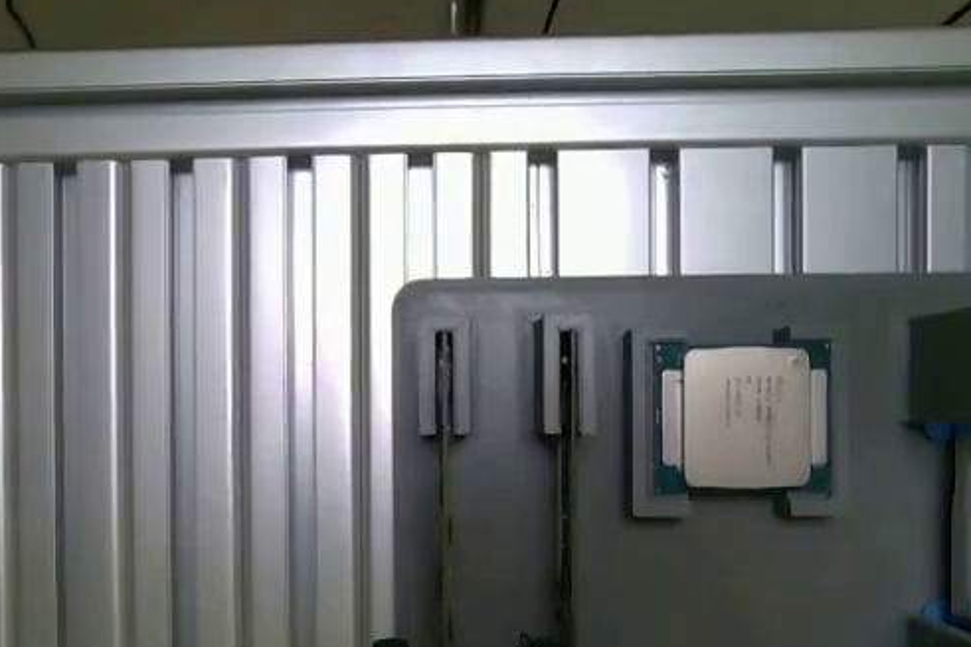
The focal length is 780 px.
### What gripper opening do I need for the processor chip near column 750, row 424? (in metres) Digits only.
0.038

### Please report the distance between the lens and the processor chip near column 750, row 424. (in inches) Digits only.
9.1

